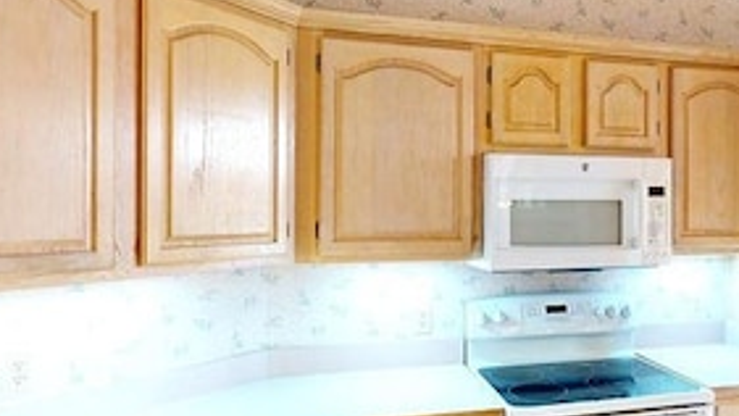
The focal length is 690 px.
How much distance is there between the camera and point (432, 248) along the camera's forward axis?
8.28 feet

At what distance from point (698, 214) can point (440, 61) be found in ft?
3.93

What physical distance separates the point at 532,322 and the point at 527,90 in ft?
3.02

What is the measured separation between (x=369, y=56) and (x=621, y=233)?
1124 millimetres

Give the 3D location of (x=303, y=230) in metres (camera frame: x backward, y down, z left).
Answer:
(-2.48, 0.09, 0.20)

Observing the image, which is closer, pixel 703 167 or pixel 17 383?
pixel 17 383

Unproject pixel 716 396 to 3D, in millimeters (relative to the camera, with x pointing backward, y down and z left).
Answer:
(-2304, 692, -1285)

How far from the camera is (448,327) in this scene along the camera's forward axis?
9.18 feet

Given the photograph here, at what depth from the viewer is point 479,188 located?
100 inches

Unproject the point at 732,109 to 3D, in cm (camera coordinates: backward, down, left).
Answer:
(-269, -42, -151)

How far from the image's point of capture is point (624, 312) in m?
2.79

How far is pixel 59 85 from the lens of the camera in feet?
5.90

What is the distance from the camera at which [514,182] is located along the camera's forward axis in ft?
8.12

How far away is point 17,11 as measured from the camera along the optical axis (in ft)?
5.67

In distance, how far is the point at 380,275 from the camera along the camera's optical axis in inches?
110

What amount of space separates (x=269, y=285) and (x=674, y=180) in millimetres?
1644

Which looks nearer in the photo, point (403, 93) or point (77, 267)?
point (77, 267)

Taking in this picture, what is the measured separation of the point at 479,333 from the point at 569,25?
1.39 metres

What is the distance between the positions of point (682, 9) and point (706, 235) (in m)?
1.11

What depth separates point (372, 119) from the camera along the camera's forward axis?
2.52m

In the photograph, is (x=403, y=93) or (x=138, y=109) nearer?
(x=138, y=109)
